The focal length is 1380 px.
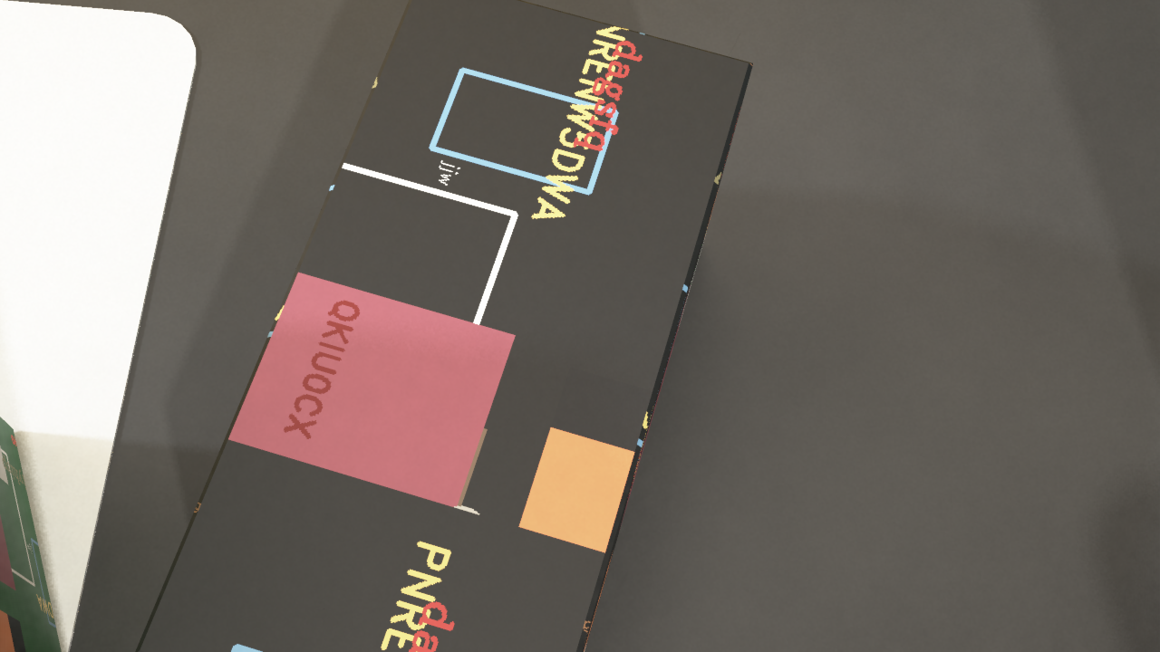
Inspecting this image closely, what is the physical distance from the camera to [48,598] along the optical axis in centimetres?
27.5

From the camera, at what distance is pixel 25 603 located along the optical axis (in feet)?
0.846

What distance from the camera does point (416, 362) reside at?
0.221 metres

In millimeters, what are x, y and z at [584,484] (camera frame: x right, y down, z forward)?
(1, 25, 215)

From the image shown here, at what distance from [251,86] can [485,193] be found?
0.116 m

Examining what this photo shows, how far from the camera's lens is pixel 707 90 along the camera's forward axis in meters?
0.244

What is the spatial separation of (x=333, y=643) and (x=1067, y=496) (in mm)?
167

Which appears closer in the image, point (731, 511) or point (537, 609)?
point (537, 609)

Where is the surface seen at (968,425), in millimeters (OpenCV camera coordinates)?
(84, 22, 300)

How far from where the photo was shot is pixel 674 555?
28.6 cm

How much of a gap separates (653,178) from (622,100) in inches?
0.65

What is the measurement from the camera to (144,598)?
0.278m

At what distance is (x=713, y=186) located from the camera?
23.7 centimetres

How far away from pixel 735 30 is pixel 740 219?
52mm

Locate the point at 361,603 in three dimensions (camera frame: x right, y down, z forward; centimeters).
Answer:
(-3.3, 4.1, 20.6)

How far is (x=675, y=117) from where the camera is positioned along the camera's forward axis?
24.1 centimetres

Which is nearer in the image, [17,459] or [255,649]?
[255,649]

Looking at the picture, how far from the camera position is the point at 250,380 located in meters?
0.220

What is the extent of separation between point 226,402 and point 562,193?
0.102 meters

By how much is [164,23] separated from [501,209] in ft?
0.461

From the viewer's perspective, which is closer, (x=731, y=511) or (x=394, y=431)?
(x=394, y=431)
